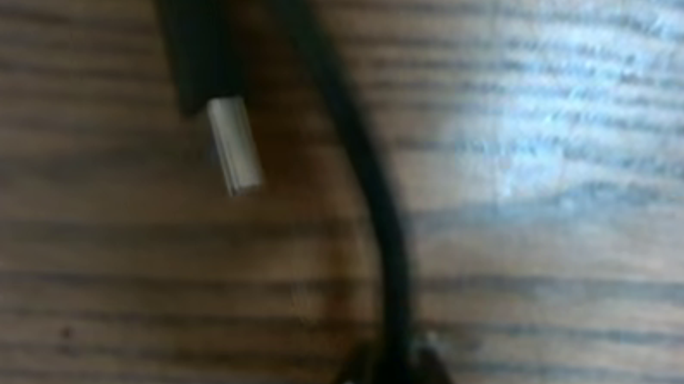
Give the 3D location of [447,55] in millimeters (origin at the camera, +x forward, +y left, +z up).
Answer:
(87, -17, 22)

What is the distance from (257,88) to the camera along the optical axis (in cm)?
9.1

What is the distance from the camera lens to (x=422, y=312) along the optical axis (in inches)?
3.76

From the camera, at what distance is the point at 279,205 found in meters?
0.09

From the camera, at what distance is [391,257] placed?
9.3cm

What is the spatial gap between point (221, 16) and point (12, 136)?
4.1 cm

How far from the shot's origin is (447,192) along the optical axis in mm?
91

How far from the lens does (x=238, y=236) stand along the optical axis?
96 millimetres

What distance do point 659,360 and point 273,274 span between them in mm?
69

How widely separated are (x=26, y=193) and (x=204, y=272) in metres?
0.03

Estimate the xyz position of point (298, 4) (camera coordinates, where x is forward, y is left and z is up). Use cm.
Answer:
(8.8, 0.7, 2.9)

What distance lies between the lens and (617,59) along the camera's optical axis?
0.275ft

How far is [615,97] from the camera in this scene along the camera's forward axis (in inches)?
3.35

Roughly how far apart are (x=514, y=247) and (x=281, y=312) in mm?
41

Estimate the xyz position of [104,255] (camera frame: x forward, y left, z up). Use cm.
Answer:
(9.9, 4.0, -1.1)

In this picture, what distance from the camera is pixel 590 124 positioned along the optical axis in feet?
0.28
